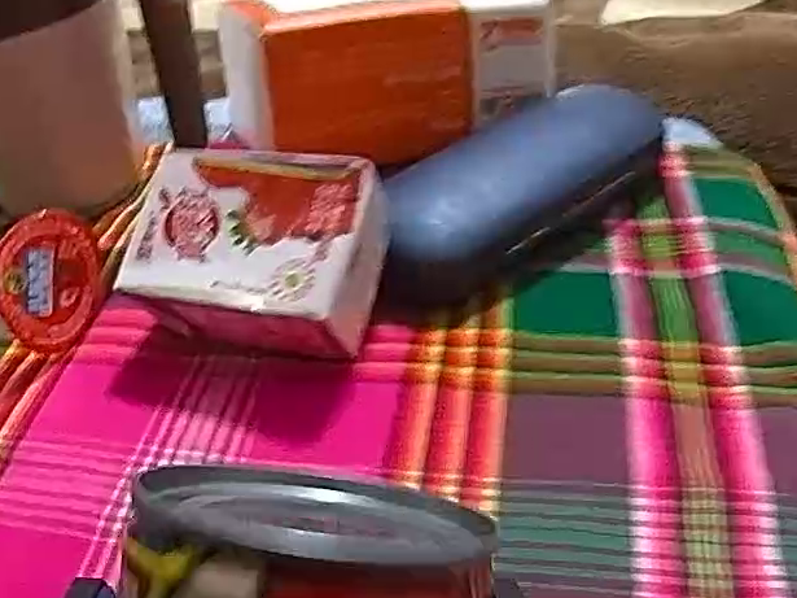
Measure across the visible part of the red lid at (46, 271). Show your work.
Real size ≈ 4.7 cm
Edge pixels: (37, 215), (60, 354)
Apparent size = √((60 - 37)² + (354 - 215)²) = 141 px
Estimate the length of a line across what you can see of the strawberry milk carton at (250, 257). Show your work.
Real size ≈ 5.9 cm
Edge pixels: (239, 345), (264, 152)
Apparent size = √((264 - 239)² + (345 - 152)²) = 195 px
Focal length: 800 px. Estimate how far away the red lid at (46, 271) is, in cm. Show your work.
Distance = focal length · real size / apparent size = 800 · 4.7 / 141 = 26.7 cm
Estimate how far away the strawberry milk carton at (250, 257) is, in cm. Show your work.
Distance = focal length · real size / apparent size = 800 · 5.9 / 195 = 24.2 cm
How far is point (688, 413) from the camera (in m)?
0.206
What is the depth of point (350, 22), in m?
0.275
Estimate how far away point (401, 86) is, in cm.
29.4
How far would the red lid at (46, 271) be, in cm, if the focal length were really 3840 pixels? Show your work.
Distance = focal length · real size / apparent size = 3840 · 4.7 / 141 = 128.0 cm
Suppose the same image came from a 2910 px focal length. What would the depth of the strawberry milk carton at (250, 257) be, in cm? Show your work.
Distance = focal length · real size / apparent size = 2910 · 5.9 / 195 = 88.0 cm
